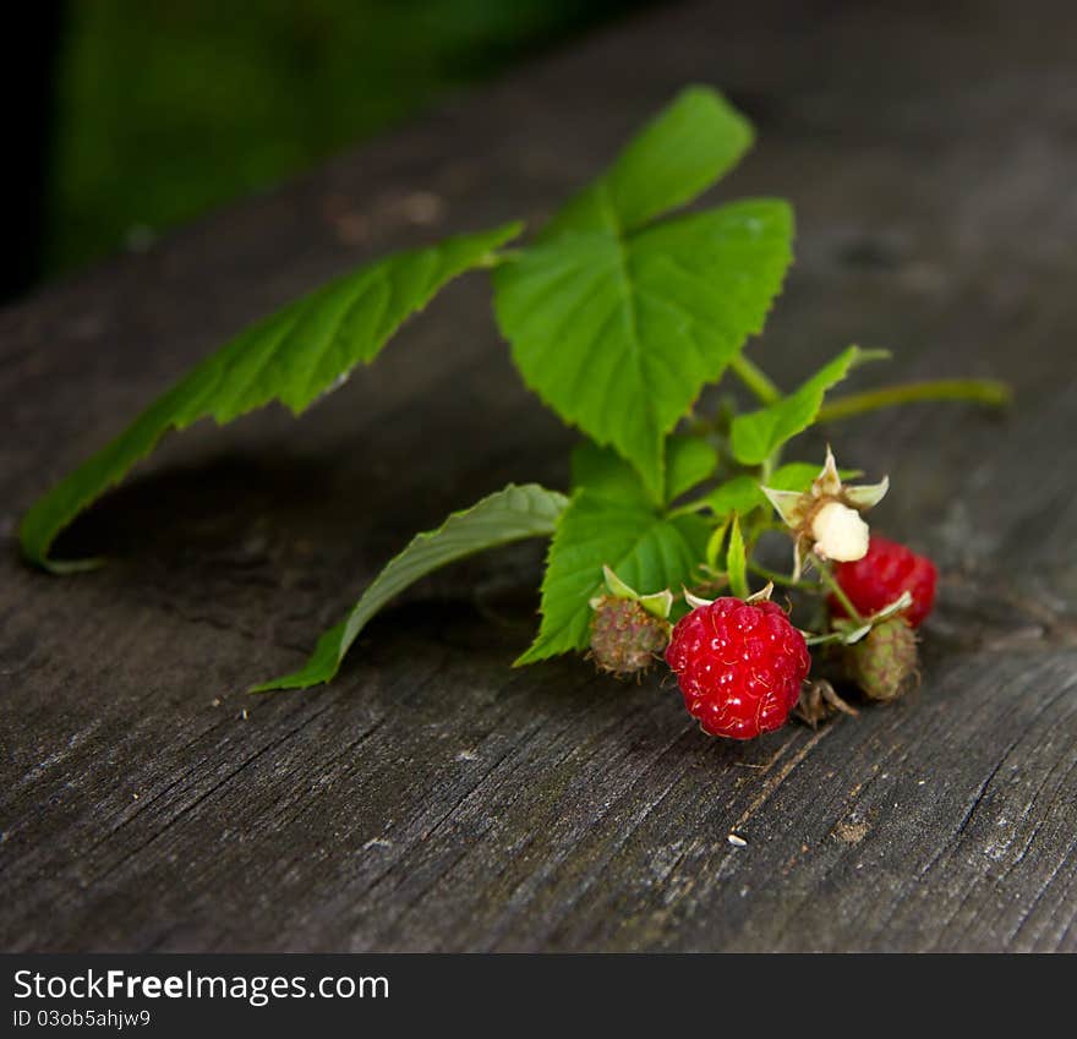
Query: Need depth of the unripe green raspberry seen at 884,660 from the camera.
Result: 29.7 cm.
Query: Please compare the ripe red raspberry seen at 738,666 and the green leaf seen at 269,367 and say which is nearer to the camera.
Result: The ripe red raspberry.
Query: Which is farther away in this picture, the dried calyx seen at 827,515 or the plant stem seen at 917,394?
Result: The plant stem.
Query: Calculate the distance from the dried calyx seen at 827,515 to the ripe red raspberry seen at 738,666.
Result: 2.3 cm.
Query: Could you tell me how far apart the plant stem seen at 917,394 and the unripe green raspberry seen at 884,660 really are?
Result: 9.2 cm.
